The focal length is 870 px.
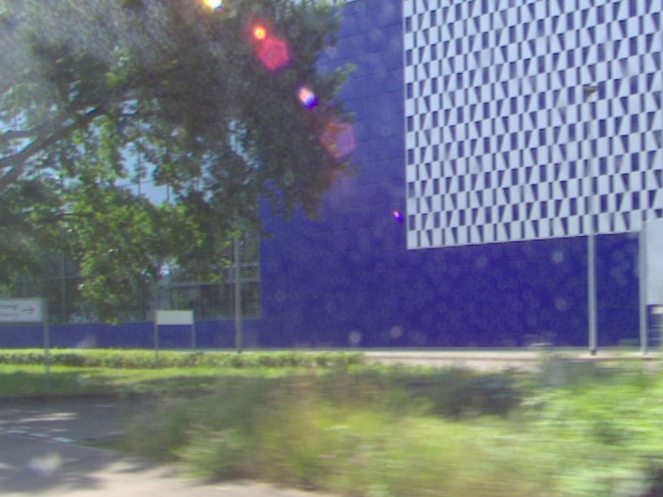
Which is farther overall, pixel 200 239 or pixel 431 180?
pixel 431 180

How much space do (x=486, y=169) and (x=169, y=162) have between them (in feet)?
61.9

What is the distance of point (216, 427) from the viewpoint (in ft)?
28.3

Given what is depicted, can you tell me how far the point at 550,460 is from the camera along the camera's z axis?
6.45 metres

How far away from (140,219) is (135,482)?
2014 cm

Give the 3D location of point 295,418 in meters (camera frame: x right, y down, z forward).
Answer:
(-0.30, 1.42, 7.64)

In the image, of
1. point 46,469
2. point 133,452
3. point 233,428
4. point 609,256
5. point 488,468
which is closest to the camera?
point 488,468

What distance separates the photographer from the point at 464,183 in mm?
40426

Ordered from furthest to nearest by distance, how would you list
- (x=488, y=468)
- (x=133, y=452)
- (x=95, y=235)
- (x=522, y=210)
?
(x=522, y=210)
(x=95, y=235)
(x=133, y=452)
(x=488, y=468)

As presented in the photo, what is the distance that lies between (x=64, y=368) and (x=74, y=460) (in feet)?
79.8

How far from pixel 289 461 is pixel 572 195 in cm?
3102

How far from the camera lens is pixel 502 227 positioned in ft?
127

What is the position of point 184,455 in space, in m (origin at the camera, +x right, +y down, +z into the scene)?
(-1.27, 1.76, 7.93)

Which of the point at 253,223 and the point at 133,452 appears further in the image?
the point at 253,223

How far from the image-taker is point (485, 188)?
39.6m

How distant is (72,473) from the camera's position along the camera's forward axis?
8.78 m

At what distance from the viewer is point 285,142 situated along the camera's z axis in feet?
60.8

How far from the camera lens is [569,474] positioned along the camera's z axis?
18.4 feet

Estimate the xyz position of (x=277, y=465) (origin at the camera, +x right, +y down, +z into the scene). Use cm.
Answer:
(-45, 181, 764)

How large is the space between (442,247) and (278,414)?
3335 cm

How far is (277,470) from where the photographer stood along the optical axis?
764 centimetres

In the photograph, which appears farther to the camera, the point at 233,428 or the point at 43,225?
the point at 43,225

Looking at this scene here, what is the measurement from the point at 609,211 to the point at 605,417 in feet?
99.6
